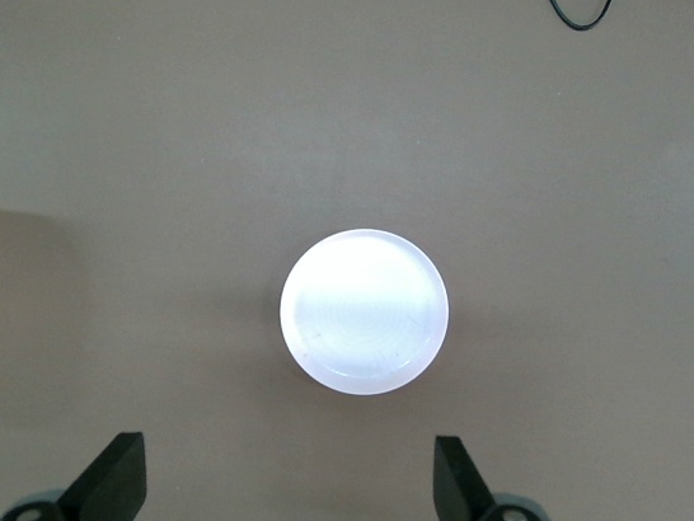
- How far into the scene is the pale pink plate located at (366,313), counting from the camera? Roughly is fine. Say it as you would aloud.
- fifty-five centimetres
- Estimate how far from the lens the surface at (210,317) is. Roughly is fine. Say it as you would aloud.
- fifty-six centimetres
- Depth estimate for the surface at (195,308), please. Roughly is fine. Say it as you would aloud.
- fifty-six centimetres
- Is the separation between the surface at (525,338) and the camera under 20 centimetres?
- no
